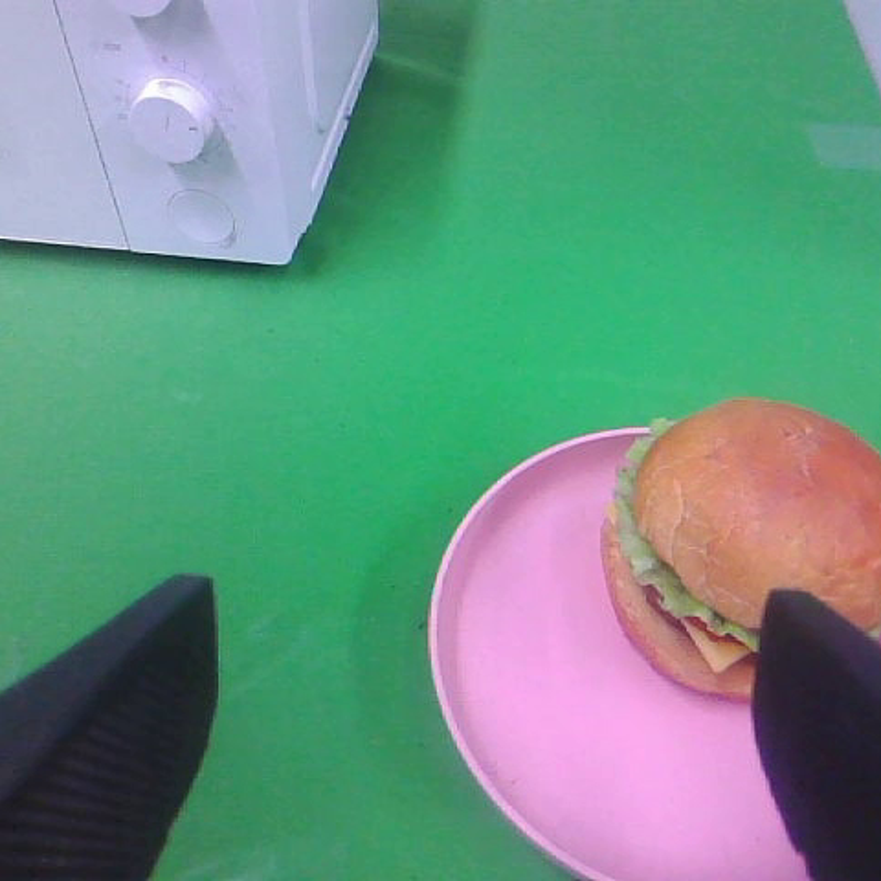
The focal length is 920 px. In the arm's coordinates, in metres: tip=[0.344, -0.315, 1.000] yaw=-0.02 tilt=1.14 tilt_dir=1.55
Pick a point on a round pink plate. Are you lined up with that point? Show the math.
Round pink plate: at (535, 705)
Going straight down, the gripper lands: below the picture
Gap right in the picture ≈ 0.020 m
Gap up in the picture ≈ 0.108 m
Picture right, in the arm's axes = (cos(yaw), sin(yaw)) = (cos(-0.02), sin(-0.02)) = (1.000, -0.020)
Picture up, in the arm's axes = (-sin(yaw), cos(yaw)) = (0.020, 1.000)
Move = gap right * picture right + gap up * picture up = 0.020 * (1.000, -0.020) + 0.108 * (0.020, 1.000) = (0.022, 0.108) m
Target = tip + move = (0.344, -0.315) + (0.022, 0.108) = (0.366, -0.207) m
Length of the move = sqrt(0.022^2 + 0.108^2) = 0.110 m
Lined up (within 0.02 m)? 0.110 >= 0.02, so no
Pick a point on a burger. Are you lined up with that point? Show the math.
Burger: at (758, 533)
Going straight down, the gripper lands: below the picture
Gap right in the picture ≈ 0.092 m
Gap up in the picture ≈ 0.124 m
Picture right, in the arm's axes = (cos(yaw), sin(yaw)) = (cos(-0.02), sin(-0.02)) = (1.000, -0.020)
Picture up, in the arm's axes = (-sin(yaw), cos(yaw)) = (0.020, 1.000)
Move = gap right * picture right + gap up * picture up = 0.092 * (1.000, -0.020) + 0.124 * (0.020, 1.000) = (0.094, 0.122) m
Target = tip + move = (0.344, -0.315) + (0.094, 0.122) = (0.438, -0.193) m
Length of the move = sqrt(0.094^2 + 0.122^2) = 0.154 m
Lined up (within 0.02 m)? 0.154 >= 0.02, so no
